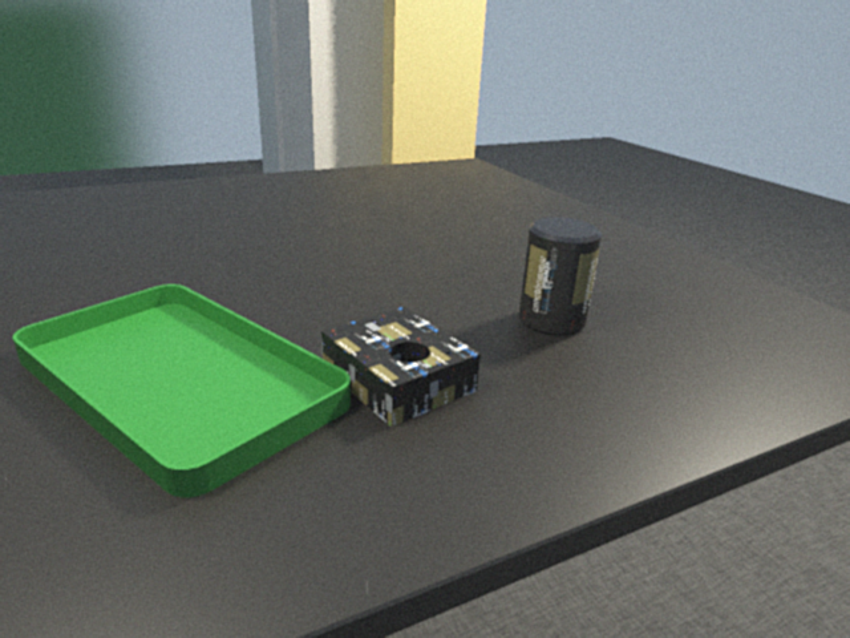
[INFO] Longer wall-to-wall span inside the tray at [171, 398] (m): 0.284
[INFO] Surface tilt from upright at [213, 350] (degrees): 90
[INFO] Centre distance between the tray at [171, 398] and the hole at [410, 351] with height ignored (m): 0.206
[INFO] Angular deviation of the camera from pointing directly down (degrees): 63
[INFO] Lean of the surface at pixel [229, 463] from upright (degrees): 0
